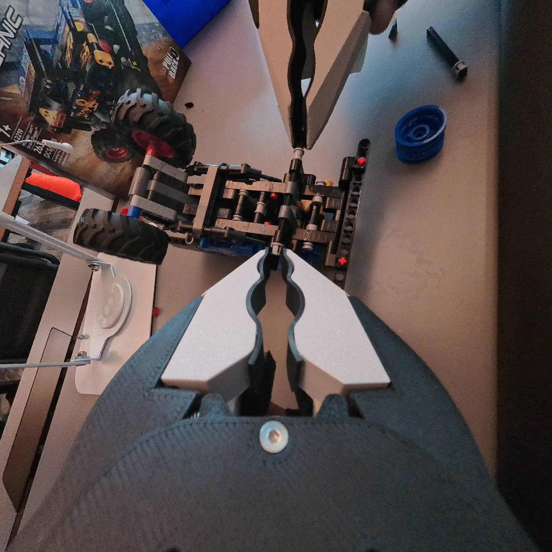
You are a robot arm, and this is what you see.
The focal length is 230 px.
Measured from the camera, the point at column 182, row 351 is seven centimetres away.
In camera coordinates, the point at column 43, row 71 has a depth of twenty-eight centimetres.
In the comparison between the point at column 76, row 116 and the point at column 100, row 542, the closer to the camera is the point at column 100, row 542.
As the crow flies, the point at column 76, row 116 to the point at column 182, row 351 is forty-one centimetres.
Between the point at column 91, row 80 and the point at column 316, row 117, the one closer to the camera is the point at column 316, row 117.
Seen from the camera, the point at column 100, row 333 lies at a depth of thirty-three centimetres.
